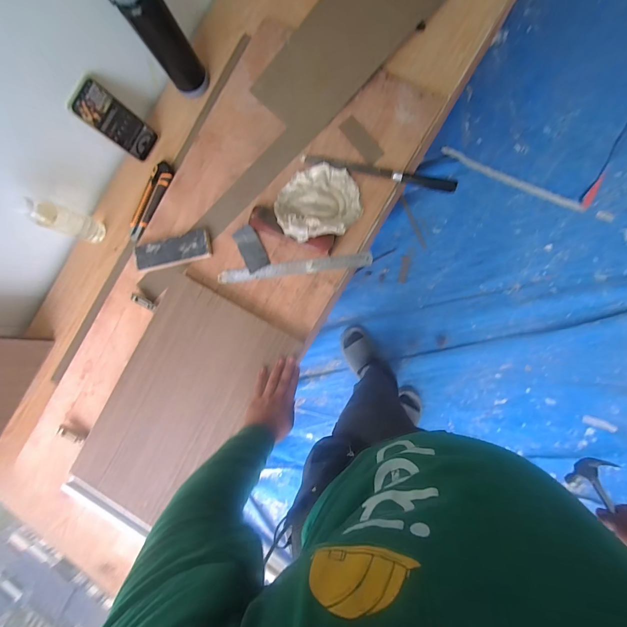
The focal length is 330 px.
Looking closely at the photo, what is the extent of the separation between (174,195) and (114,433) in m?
0.550

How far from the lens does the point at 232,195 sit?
730 millimetres

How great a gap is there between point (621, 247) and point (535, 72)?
0.729 m

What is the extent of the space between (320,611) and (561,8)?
1.920 m

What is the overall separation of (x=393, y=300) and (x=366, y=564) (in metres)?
1.124

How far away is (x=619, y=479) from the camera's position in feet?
3.667

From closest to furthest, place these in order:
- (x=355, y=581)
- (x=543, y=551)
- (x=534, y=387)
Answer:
1. (x=355, y=581)
2. (x=543, y=551)
3. (x=534, y=387)

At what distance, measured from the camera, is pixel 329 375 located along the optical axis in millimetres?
1303

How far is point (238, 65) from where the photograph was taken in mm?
751

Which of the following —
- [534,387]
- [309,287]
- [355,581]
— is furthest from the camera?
[534,387]

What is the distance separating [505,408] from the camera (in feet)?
3.955

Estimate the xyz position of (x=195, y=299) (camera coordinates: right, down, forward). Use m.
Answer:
(-0.256, -0.031, 0.708)

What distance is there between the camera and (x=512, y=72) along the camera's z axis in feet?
4.138

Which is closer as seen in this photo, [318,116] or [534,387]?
[318,116]

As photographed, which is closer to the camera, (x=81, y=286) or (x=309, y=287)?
(x=309, y=287)

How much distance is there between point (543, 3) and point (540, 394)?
148.4 cm

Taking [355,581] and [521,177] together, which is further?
[521,177]

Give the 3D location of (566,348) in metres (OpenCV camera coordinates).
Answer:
(0.911, 0.125, 1.179)

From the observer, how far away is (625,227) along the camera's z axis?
3.896ft

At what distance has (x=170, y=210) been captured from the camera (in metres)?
0.757

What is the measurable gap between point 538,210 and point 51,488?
5.632 ft

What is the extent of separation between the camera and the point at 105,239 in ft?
2.535

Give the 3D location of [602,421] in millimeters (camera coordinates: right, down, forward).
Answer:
(1022, 383, 1158)
